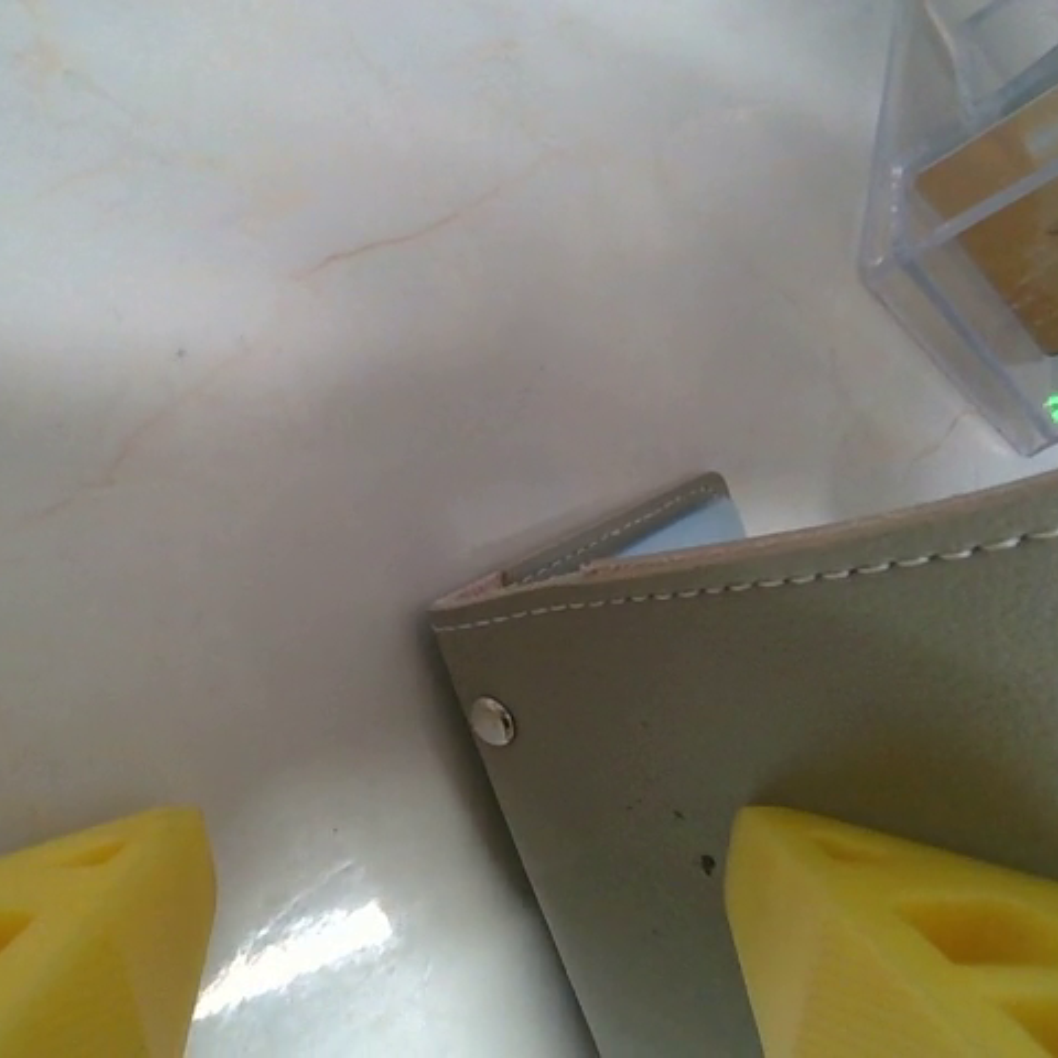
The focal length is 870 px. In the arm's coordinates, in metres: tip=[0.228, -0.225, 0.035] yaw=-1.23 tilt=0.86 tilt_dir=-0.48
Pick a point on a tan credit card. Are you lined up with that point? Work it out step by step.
Tan credit card: at (1048, 243)
Going straight down, the gripper lands at: (358, 816)
Error right in the image ≈ 0.188 m
Error up in the image ≈ 0.116 m
Image right, in the arm's axes = (cos(yaw), sin(yaw)) = (cos(-1.23), sin(-1.23)) = (0.334, -0.942)
Image up, in the arm's axes = (-sin(yaw), cos(yaw)) = (0.942, 0.334)
Move = error right × image right + error up × image up = 0.188 × (0.334, -0.942) + 0.116 × (0.942, 0.334) = (0.172, -0.138) m
New position = tip + move = (0.228, -0.225) + (0.172, -0.138) = (0.400, -0.363) m
Length of the move = √(0.172² + (-0.138)²) = 0.221 m
Lined up (within 0.02 m)? 0.221 ≥ 0.02, so no
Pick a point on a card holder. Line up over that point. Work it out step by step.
Card holder: at (849, 684)
Going straight down, the gripper lands at: (358, 816)
Error right in the image ≈ 0.013 m
Error up in the image ≈ 0.019 m
Image right, in the arm's axes = (cos(yaw), sin(yaw)) = (cos(-1.23), sin(-1.23)) = (0.334, -0.942)
Image up, in the arm's axes = (-sin(yaw), cos(yaw)) = (0.942, 0.334)
Move = error right × image right + error up × image up = 0.013 × (0.334, -0.942) + 0.019 × (0.942, 0.334) = (0.022, -0.006) m
New position = tip + move = (0.228, -0.225) + (0.022, -0.006) = (0.250, -0.231) m
Length of the move = √(0.022² + (-0.006)²) = 0.023 m
Lined up before the move (within 0.02 m)? 0.023 ≥ 0.02, so no
